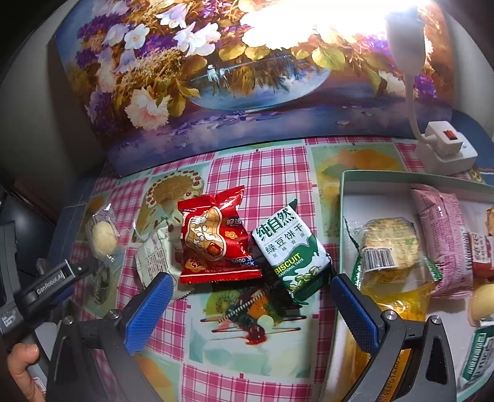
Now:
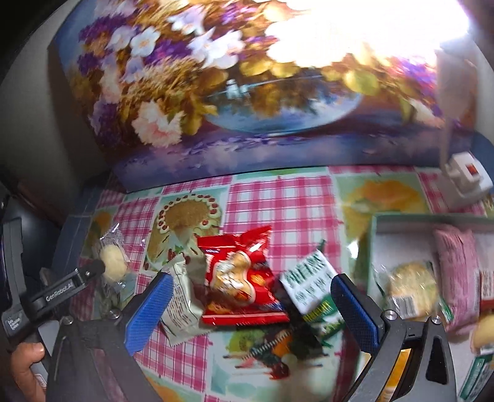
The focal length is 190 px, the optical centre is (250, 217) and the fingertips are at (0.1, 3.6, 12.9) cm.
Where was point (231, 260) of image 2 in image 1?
[205, 214]
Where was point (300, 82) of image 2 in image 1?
[271, 62]
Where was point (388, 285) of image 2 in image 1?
[363, 239]
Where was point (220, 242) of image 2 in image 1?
[198, 203]
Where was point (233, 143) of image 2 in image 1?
[214, 121]
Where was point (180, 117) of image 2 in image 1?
[167, 100]
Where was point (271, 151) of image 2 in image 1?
[248, 127]
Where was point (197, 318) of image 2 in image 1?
[176, 280]
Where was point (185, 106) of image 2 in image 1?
[171, 90]
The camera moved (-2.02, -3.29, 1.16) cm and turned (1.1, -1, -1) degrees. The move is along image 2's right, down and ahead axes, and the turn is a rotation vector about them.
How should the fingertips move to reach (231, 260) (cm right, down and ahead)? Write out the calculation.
In image 1: (205, 214)
Lens distortion: small
With the camera's turn undone = (205, 214) rotated by (-1.1, 1, 1) degrees = (209, 217)
Shift in y = 217 − 260 = -43 px
Pixels from centre = 217 − 217 = 0 px
Depth = (focal length × move down − pixels from centre × move ahead) / shift = (190 × (-3.29) − 0 × 1.16) / (-43) = (-625.1 − 0) / (-43) = -625.1 / (-43) = 14.5 cm
Right of the camera = (x − centre x) × depth / focal length = (231 − 250) × 14.5 / 190 = -1.4 cm
Down from the camera = (y − centre y) × depth / focal length = (260 − 217) × 14.5 / 190 = 3.3 cm
From the fingertips = (right, down, depth) − fingertips = (-1.4, 3.3, 14.5) − (0.1, 3.6, 12.9) = (-1.5, -0.3, 1.6) cm
Is that point where the fingertips would close? no
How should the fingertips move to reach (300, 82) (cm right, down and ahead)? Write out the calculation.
In image 1: (271, 62)
Lens distortion: too large to triangulate
Depth by eye ≈ 14.5 cm
Right of the camera ≈ 4.9 cm
Down from the camera ≈ -13.1 cm
From the fingertips = (right, down, depth) − fingertips = (4.9, -13.1, 14.5) − (0.1, 3.6, 12.9) = (4.8, -16.7, 1.6) cm
Is that point where the fingertips would close? no
